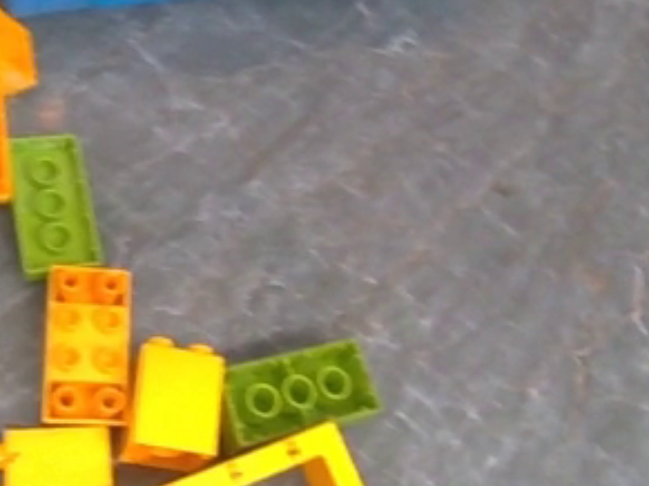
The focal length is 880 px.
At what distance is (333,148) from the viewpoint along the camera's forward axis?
0.448 meters

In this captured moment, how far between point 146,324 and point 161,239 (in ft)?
0.136

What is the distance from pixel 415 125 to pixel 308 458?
8.15 inches

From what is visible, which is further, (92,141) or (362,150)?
(362,150)

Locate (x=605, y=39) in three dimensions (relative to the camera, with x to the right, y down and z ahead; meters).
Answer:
(0.174, -0.128, 0.569)

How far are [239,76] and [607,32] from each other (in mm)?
258

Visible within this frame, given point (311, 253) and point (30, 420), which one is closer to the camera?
point (30, 420)

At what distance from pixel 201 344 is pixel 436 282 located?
124mm

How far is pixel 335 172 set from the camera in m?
0.441

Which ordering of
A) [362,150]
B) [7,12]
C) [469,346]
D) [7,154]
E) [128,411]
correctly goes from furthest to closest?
[362,150], [469,346], [7,12], [7,154], [128,411]

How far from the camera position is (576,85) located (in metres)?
0.538

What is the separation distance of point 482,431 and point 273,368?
10.6 centimetres

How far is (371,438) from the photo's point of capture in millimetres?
386

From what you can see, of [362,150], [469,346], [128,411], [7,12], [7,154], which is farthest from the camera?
[362,150]

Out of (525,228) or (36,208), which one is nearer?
(36,208)

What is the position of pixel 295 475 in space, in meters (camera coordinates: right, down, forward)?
(-0.013, 0.095, 0.364)

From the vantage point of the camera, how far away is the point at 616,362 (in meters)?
0.455

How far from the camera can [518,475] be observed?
1.331 ft

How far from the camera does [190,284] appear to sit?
38.4 centimetres

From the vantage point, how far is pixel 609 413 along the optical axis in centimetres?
44.0

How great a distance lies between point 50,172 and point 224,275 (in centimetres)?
8.9

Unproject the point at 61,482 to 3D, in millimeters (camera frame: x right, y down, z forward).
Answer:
(-95, 87, 312)

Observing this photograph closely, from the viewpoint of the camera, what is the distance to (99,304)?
0.347m
